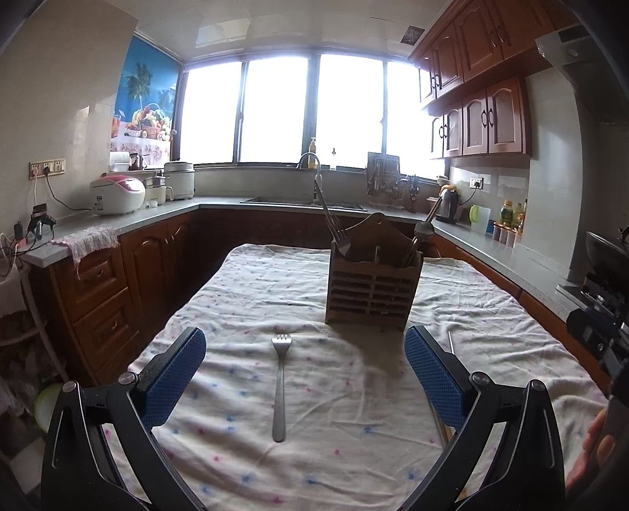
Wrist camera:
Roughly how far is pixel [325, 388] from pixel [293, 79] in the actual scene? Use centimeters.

238.1

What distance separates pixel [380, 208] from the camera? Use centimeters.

166.8

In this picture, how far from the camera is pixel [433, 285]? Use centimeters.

56.6

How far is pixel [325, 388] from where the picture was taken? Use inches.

10.3

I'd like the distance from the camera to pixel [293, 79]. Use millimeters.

1804

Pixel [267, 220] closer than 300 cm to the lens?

Yes.

